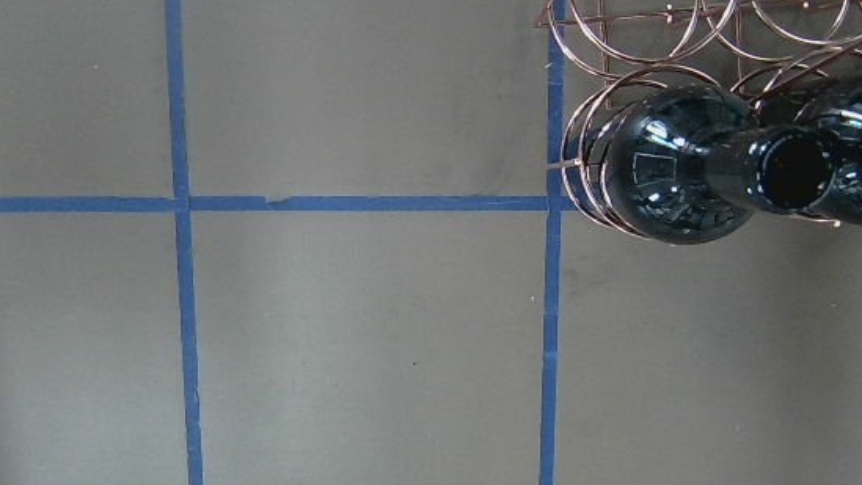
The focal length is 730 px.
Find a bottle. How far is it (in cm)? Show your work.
Position in the image: (688, 165)
Edge pixels: (691, 86), (734, 229)
Size in the image = sqrt((734 - 691)**2 + (229 - 86)**2) = 149 px
Physical size ~ 6.7 cm
Depth = focal length * physical size / size in the image = 730 * 6.7 / 149 = 32.8 cm
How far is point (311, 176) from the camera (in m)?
0.47
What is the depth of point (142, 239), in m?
0.48
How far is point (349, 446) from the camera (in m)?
0.50
